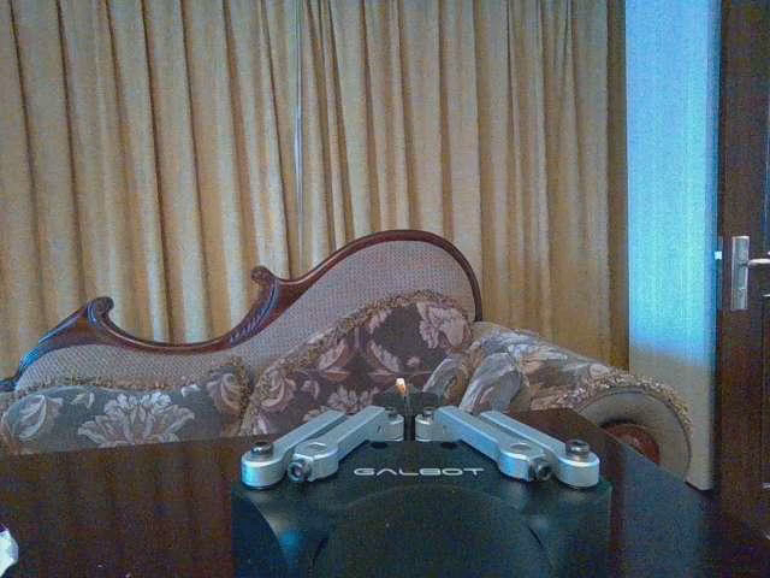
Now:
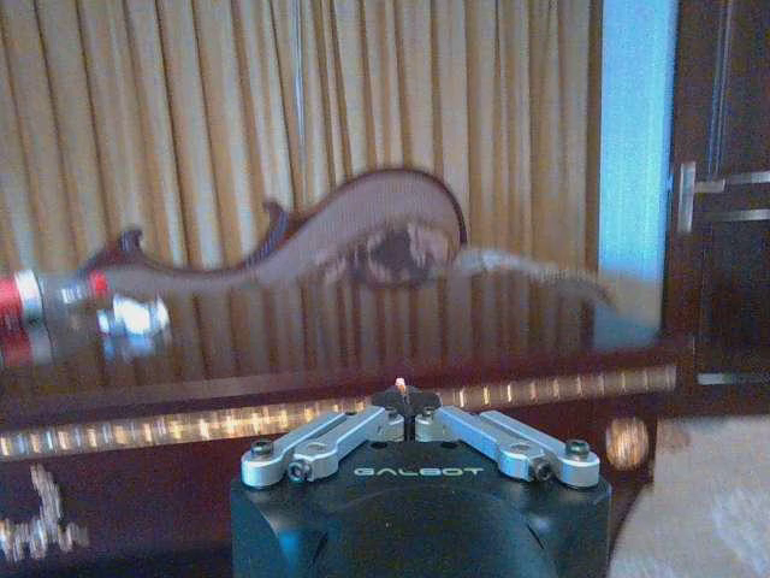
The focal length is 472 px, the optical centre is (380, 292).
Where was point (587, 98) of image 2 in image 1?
[607, 155]
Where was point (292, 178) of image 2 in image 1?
[288, 239]
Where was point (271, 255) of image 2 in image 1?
[260, 330]
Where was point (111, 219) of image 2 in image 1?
[86, 287]
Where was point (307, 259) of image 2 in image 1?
[300, 336]
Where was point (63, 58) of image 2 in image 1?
[44, 111]
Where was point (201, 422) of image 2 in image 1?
out of view
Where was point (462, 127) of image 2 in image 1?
[473, 185]
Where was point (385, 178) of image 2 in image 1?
[391, 242]
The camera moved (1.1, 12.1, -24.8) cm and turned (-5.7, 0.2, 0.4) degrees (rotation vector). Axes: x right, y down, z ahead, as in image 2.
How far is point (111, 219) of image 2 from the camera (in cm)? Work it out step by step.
Same point in image 1: (86, 287)
Lens distortion: small
Without the rotation = (86, 287) rotated by (5.7, -0.2, -0.4) degrees = (82, 242)
Shift in x = 82 - 111 = -29 px
Pixels from centre = 82 - 380 = -298 px
Depth = (focal length × move right - pixels from centre × move ahead) / shift = (472 × 1.1 - (-298) × (-24.8)) / (-29) = (519.2 - 7390.4) / (-29) = -6871.2 / (-29) = 236.9 cm
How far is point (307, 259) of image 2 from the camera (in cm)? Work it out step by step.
Same point in image 1: (300, 336)
Lens distortion: small
Without the rotation = (300, 336) rotated by (5.7, -0.2, -0.4) degrees = (299, 289)
Shift in y = 289 - 259 = 30 px
Pixels from centre = 289 - 292 = -3 px
Depth = (focal length × move down - pixels from centre × move ahead) / shift = (472 × 12.1 - (-3) × (-24.8)) / 30 = (5711.2 - 74.4) / 30 = 5636.8 / 30 = 187.9 cm
